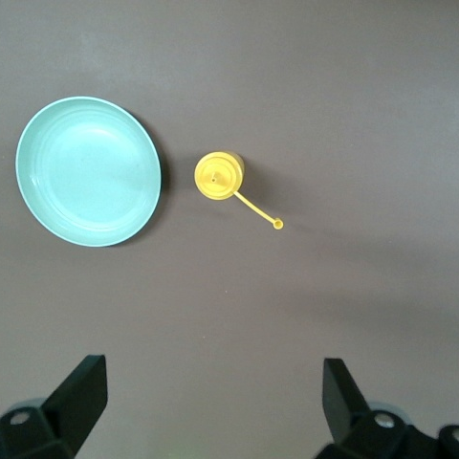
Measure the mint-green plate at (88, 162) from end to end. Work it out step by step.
Real size ≈ 19.8 cm
Endpoints: (34, 116), (143, 225)
Size in pixels = sqrt((143 - 34)^2 + (225 - 116)^2) = 154 px
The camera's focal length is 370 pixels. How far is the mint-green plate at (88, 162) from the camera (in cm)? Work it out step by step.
Distance = focal length * real size / size in pixels = 370 * 19.8 / 154 = 47.6 cm
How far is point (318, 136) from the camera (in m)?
0.49
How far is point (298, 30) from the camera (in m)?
0.46
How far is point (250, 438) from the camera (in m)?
0.61
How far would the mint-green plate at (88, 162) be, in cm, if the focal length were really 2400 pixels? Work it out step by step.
Distance = focal length * real size / size in pixels = 2400 * 19.8 / 154 = 308.6 cm
